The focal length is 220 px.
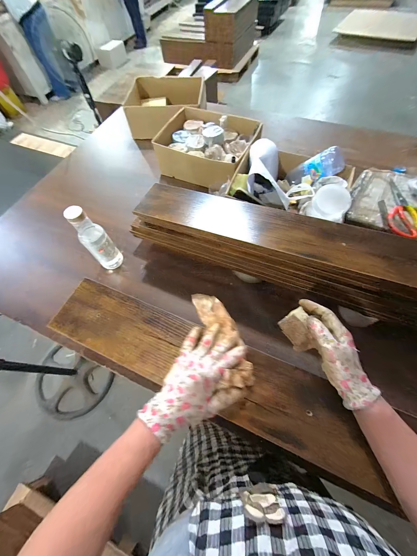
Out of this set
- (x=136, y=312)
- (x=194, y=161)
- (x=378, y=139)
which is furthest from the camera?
(x=378, y=139)

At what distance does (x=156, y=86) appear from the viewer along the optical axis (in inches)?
36.83

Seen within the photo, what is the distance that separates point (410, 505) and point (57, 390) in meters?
1.474

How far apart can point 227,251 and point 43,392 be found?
1.366 meters

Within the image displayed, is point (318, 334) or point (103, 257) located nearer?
point (318, 334)

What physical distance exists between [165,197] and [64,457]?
1347 mm

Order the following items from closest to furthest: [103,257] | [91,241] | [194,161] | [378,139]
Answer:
[91,241] < [103,257] < [194,161] < [378,139]

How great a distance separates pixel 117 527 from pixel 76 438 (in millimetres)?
439

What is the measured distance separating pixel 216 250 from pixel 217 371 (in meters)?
0.302

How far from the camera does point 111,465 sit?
0.285 metres

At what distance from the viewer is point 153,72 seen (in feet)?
6.826

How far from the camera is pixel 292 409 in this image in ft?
1.122

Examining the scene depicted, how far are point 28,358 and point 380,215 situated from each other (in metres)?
1.899

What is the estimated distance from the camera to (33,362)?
136.0 cm

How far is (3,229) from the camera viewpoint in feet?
2.479

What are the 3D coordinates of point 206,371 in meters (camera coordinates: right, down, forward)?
(-0.003, 0.145, 0.336)

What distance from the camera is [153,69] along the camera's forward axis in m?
2.098

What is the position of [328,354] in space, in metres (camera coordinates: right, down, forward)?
(0.178, 0.114, 0.320)

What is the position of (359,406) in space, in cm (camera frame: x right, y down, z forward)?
(21.3, 18.1, 30.5)

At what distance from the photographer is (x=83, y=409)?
1170 mm

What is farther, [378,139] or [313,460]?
[378,139]

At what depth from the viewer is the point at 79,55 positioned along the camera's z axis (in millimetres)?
1498

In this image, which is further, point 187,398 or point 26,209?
point 26,209
